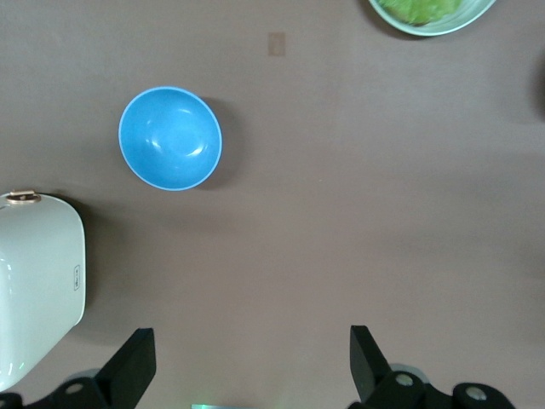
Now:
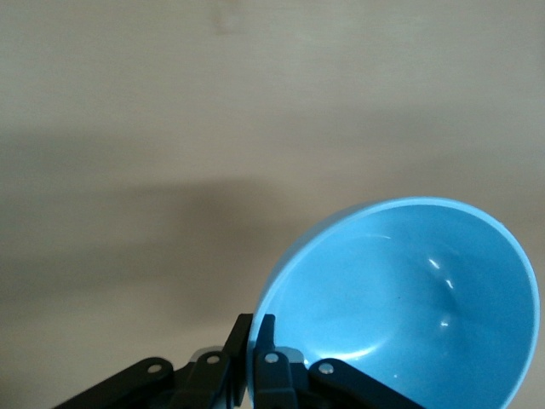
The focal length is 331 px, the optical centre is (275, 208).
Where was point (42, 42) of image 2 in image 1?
[186, 51]
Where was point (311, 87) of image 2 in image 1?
[320, 90]
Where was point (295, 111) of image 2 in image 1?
[309, 102]
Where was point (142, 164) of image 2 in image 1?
[220, 118]
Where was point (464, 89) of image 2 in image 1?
[424, 105]
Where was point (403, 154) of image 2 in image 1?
[376, 140]
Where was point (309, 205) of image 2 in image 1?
[310, 161]
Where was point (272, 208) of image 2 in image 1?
[287, 158]
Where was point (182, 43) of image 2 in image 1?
[252, 58]
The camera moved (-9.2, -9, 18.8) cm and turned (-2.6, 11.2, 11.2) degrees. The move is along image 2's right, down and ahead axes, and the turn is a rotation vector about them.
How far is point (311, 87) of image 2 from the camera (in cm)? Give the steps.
Same point in image 1: (320, 90)
Lens distortion: small
Without the rotation = (320, 90) rotated by (2.6, -11.2, -11.2) degrees = (230, 73)
Shift in x = 230 − 311 = -81 px
Pixels from centre = 230 − 275 = -45 px
Depth = (focal length × move right − pixels from centre × move ahead) / shift = (331 × (-9.2) − (-45) × 18.8) / (-81) = (-3045.2 − (-846)) / (-81) = -2199.2 / (-81) = 27.2 cm
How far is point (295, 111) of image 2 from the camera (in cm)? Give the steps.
Same point in image 1: (309, 102)
Lens distortion: small
Without the rotation = (309, 102) rotated by (2.6, -11.2, -11.2) degrees = (221, 86)
Shift in x = 221 − 295 = -74 px
Pixels from centre = 221 − 275 = -54 px
Depth = (focal length × move right − pixels from centre × move ahead) / shift = (331 × (-9.2) − (-54) × 18.8) / (-74) = (-3045.2 − (-1015.2)) / (-74) = -2030 / (-74) = 27.4 cm
